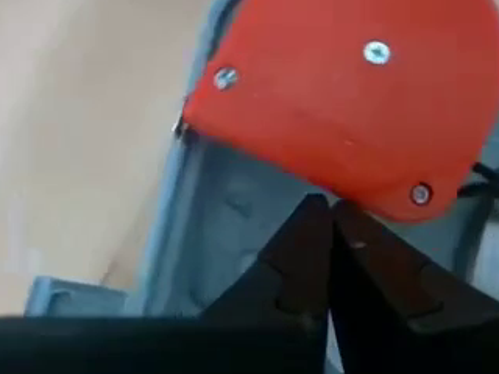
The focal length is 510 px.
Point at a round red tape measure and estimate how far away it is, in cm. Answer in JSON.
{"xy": [351, 67], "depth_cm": 10.5}
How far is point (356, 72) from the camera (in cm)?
10.5
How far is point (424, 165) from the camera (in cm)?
10.1
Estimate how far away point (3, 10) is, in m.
0.157
